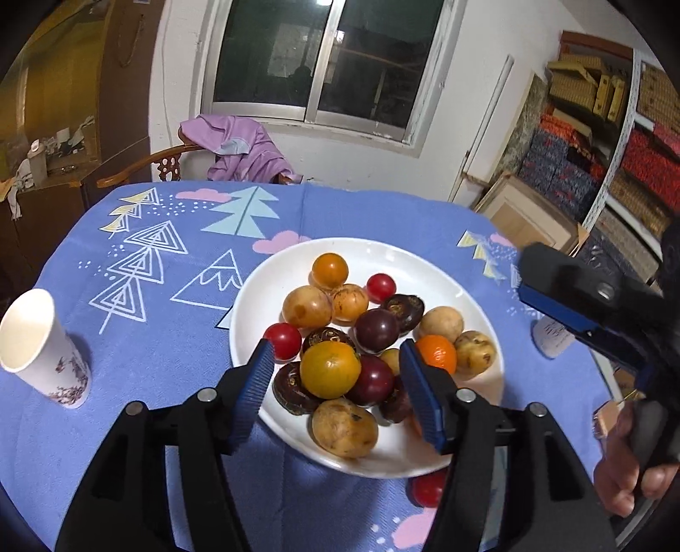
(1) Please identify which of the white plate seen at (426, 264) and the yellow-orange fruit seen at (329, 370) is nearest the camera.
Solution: the yellow-orange fruit
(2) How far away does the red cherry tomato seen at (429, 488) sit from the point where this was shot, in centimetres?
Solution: roughly 12.9 cm
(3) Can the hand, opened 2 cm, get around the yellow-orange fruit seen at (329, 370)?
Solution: no
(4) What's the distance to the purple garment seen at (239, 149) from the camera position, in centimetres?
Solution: roughly 79.5 cm
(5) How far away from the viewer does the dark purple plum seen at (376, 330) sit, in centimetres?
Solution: roughly 20.9 cm
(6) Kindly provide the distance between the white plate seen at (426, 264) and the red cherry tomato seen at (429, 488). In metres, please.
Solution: roughly 0.246 m
